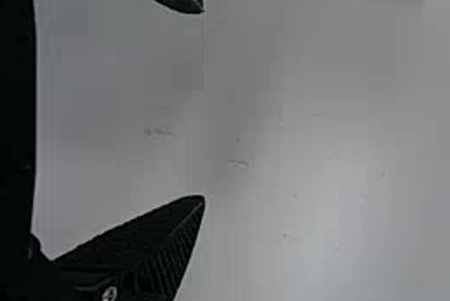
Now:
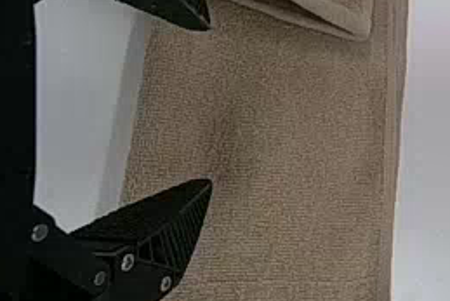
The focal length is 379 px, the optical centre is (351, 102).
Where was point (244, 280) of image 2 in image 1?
out of view
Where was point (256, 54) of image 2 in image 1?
out of view
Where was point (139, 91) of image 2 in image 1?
out of view
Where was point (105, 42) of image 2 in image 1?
out of view
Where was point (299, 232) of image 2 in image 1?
out of view
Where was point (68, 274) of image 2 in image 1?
on the gripper
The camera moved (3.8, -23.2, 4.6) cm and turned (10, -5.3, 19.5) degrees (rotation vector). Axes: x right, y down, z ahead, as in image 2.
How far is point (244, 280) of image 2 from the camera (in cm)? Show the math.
In image 1: out of view, so can't triangulate
Estimated depth ≈ 21.0 cm
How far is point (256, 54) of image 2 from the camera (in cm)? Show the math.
In image 1: out of view, so can't triangulate
Estimated depth ≈ 23.0 cm
